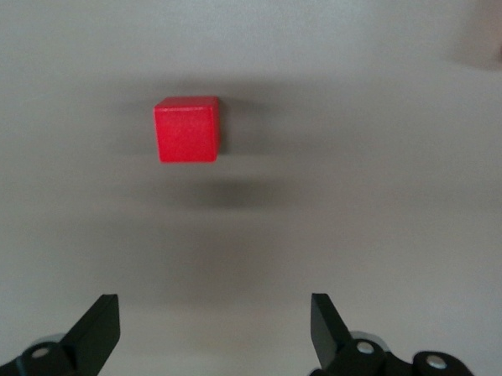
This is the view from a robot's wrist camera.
| EE vertical move in image to aim at the red block | Up |
| required lateral move for the red block | Left |
| the red block observed depth | 10.6 in |
